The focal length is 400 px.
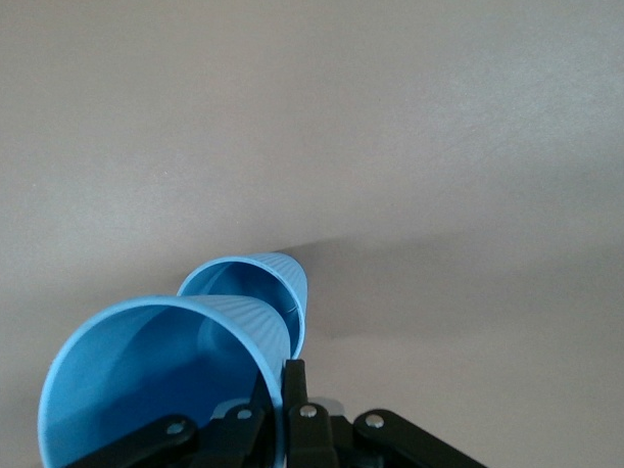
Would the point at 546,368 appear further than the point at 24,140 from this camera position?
No

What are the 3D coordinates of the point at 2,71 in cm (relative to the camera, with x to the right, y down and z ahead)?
(-26.8, -14.1, 34.0)

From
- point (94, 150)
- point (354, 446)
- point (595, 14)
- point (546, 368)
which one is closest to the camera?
point (354, 446)

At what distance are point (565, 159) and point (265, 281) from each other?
0.248 metres

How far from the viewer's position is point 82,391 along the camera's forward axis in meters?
0.151

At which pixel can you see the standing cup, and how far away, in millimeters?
(248, 283), 323 millimeters

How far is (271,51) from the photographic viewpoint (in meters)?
0.312

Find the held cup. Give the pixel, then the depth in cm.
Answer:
(155,379), 18.5 cm

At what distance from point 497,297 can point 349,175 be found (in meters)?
0.152

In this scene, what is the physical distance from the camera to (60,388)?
14.1 centimetres

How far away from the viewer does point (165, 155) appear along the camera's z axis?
332 millimetres

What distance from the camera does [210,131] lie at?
0.325 metres

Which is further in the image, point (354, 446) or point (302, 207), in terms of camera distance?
point (302, 207)

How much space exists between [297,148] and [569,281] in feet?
0.773

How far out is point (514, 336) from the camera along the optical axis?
0.314 meters

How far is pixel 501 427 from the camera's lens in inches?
12.74

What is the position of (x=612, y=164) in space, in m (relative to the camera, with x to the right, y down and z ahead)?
(0.221, -0.052, 0.290)

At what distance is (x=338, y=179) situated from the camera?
318mm

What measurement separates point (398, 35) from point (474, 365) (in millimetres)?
267
